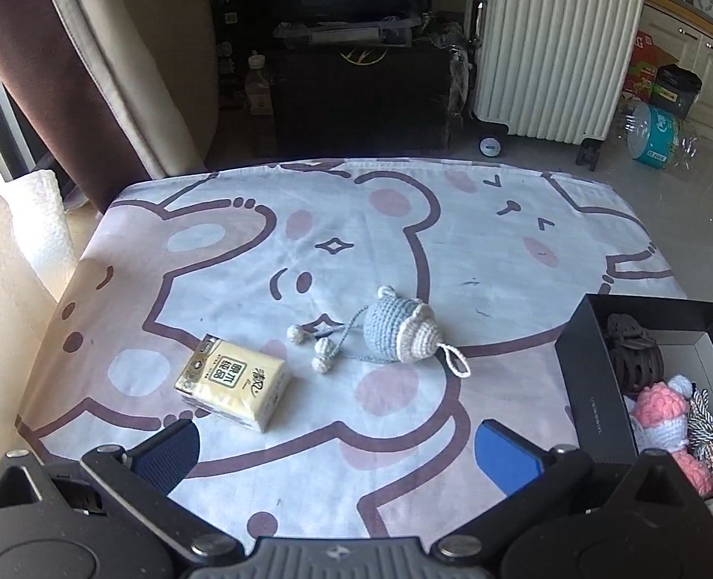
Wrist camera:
If I'm looking through this camera, how far away is the spot at pixel column 389, row 496?
Approx. 10.1 inches.
Do you see a black box anywhere?
Yes.
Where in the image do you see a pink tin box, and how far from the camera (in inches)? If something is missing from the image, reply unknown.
unknown
Next, the distance between the spot at pixel column 398, row 319 and the spot at pixel column 246, row 1.
Approx. 37.0 inches.
The yellow tissue packet at column 233, row 384 and the spot at pixel column 647, row 335: distance? If something is missing from the image, reply unknown.
Approx. 13.1 inches.
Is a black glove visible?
No.
Work out how far the bear-print cloth at column 450, row 231 is from the spot at pixel column 362, row 273. If something is missing from the image, reply unknown.
Approx. 4.5 inches.
